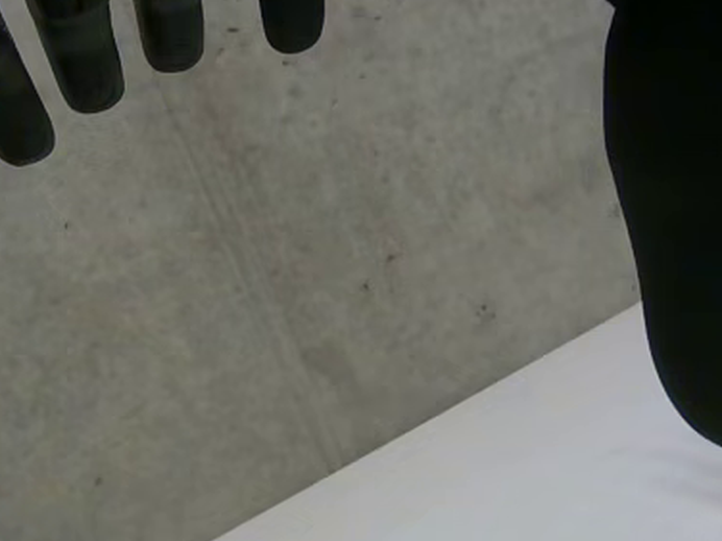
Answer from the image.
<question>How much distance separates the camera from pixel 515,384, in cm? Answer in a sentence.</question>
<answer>Looking through the camera, pixel 515,384 is about 76.7 centimeters away.</answer>
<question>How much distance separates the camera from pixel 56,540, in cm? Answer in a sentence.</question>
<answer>Looking through the camera, pixel 56,540 is about 63.6 centimeters away.</answer>
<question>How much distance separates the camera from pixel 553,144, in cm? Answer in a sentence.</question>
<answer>Looking through the camera, pixel 553,144 is about 84.3 centimeters away.</answer>
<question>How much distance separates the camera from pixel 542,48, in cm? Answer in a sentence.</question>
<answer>Looking through the camera, pixel 542,48 is about 84.2 centimeters away.</answer>
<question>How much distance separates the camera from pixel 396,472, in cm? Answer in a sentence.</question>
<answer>Looking through the camera, pixel 396,472 is about 66.1 centimeters away.</answer>
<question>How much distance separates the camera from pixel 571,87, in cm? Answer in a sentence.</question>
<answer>Looking through the camera, pixel 571,87 is about 85.4 centimeters away.</answer>
